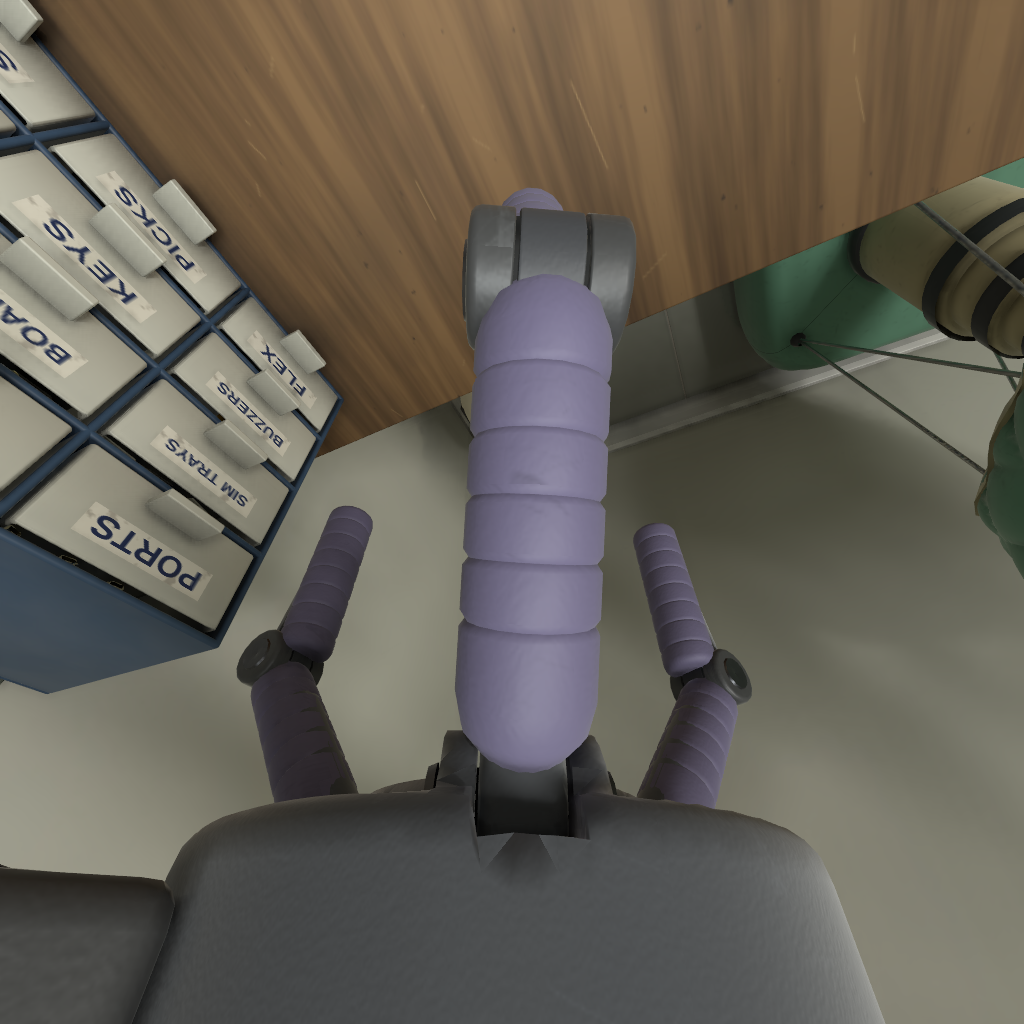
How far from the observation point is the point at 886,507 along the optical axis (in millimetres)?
821

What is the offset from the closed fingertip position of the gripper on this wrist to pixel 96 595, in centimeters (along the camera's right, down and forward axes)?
(-18.0, 5.2, 6.5)

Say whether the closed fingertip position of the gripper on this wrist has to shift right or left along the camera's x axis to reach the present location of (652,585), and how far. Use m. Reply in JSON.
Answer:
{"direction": "right", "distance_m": 0.042}

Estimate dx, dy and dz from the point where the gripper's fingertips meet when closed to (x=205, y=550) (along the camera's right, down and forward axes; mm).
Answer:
(-161, 36, 107)

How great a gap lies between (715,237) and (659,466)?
2.865ft

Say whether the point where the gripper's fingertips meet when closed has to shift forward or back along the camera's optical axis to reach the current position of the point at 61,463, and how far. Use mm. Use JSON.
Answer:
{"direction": "forward", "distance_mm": 75}

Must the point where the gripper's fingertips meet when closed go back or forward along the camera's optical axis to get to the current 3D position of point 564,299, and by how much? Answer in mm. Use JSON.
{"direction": "back", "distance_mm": 90}

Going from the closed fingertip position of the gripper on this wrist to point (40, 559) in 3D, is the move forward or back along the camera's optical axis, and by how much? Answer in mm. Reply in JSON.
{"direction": "forward", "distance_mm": 47}

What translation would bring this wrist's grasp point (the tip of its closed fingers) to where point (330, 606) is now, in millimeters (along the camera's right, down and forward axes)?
(-48, 41, -9)

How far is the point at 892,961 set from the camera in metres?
0.499

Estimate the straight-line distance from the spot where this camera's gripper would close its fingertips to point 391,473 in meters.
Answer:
0.706

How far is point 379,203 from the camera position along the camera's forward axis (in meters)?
0.286

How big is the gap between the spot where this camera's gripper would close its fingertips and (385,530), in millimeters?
641

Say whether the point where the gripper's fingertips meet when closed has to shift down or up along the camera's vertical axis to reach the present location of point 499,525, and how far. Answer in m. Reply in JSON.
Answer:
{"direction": "down", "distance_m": 0.017}

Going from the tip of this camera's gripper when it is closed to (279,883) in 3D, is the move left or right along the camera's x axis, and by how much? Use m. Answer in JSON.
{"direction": "left", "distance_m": 0.018}

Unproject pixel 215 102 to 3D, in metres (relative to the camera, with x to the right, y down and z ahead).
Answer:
(-0.166, -0.230, 0.253)

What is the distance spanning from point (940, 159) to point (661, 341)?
889 mm

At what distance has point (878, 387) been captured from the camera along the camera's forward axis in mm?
998

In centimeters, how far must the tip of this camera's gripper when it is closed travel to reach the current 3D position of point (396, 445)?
75.4

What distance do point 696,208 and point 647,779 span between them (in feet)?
1.066
